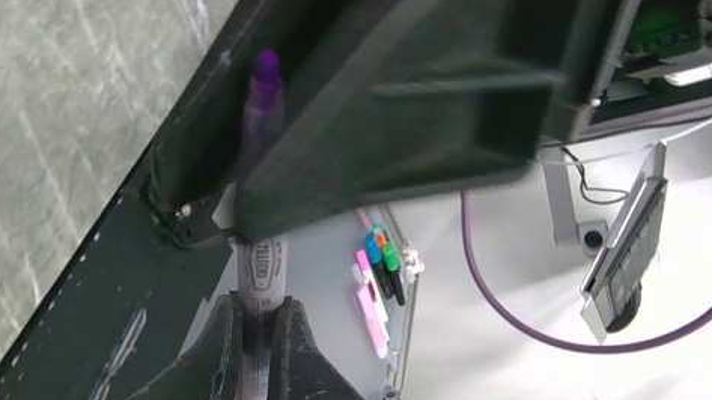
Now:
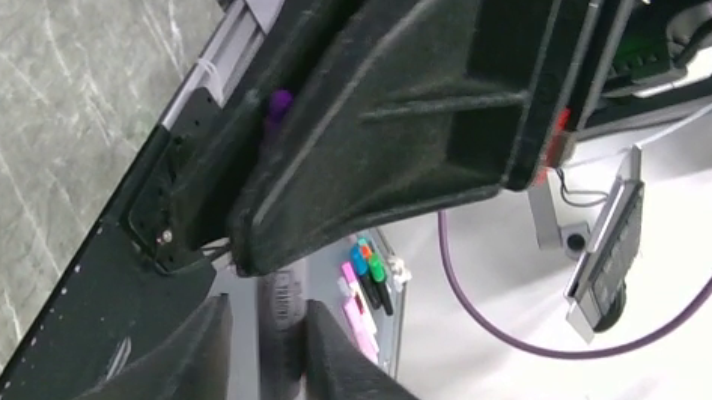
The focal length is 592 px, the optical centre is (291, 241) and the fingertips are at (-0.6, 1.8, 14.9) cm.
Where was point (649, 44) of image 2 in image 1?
[679, 20]
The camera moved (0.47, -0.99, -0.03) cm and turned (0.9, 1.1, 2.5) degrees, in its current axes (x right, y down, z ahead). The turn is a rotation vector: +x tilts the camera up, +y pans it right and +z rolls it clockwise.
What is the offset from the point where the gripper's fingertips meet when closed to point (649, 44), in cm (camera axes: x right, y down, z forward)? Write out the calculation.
In image 1: (679, 20)
Lens distortion: too large to triangulate
Estimated depth ~ 22.7 cm
Right of the camera ~ 13.9 cm
Down from the camera ~ -7.7 cm
Offset = (right, down, depth) - fingertips = (13.9, -7.7, 22.7) - (-0.6, 1.8, 14.9) = (14.5, -9.5, 7.8) cm
Is that point where the fingertips would close? no
